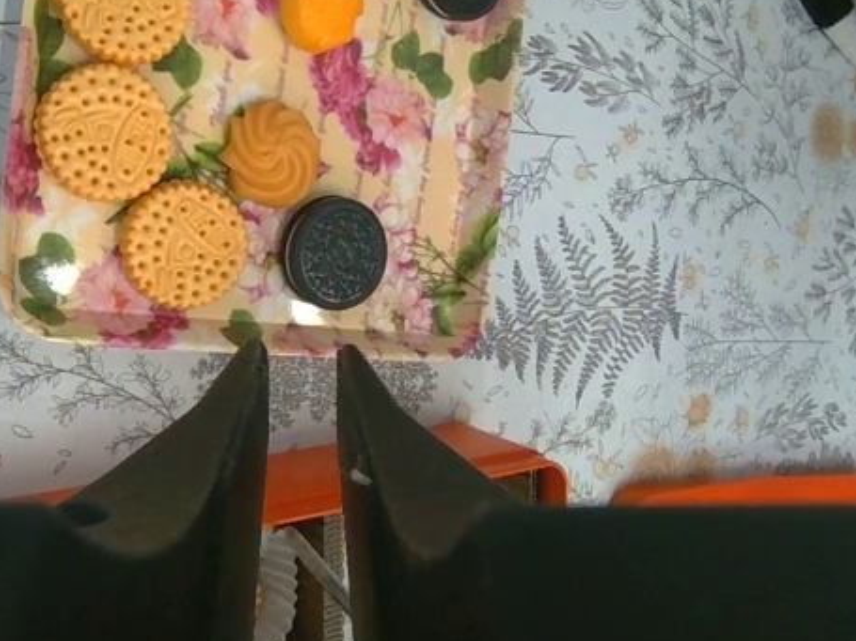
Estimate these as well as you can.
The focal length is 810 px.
Is the width of the orange cookie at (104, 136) over 2 cm?
a. No
b. Yes

b. Yes

In which horizontal direction must the orange cookie be translated to be centred in the frame?
a. left
b. right

b. right

